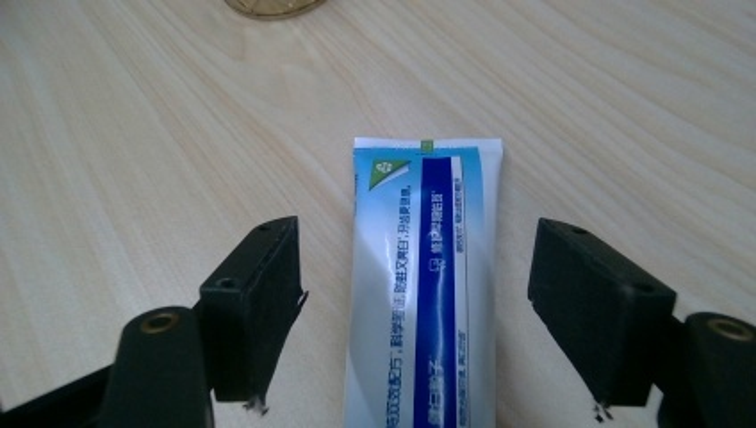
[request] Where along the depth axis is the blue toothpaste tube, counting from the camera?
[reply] 10.7 cm
